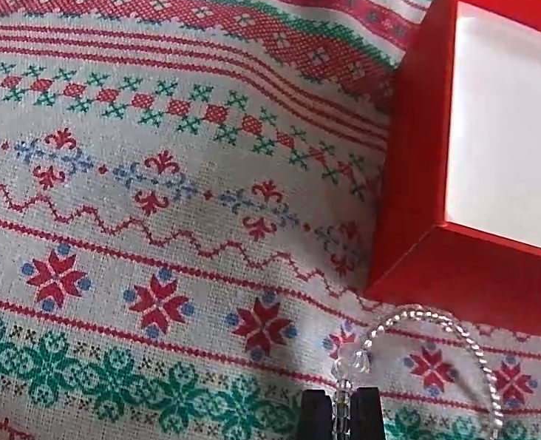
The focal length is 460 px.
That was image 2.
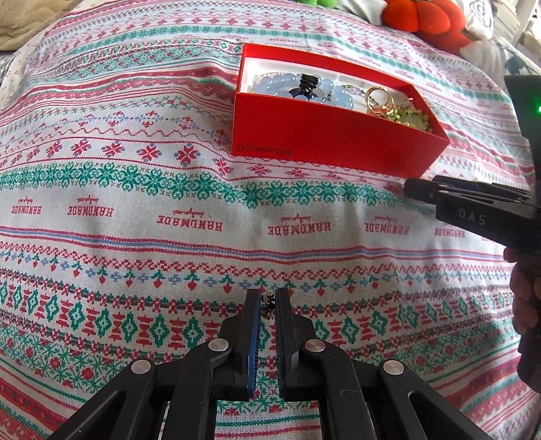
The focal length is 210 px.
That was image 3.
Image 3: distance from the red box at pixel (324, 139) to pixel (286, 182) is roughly 4.5 centimetres
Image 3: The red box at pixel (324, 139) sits 17.3 centimetres from the camera.
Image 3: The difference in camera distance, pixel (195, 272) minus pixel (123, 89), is -5.7 centimetres.
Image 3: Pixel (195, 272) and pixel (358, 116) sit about 14.6 centimetres from each other.
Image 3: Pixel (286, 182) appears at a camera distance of 17.2 centimetres.
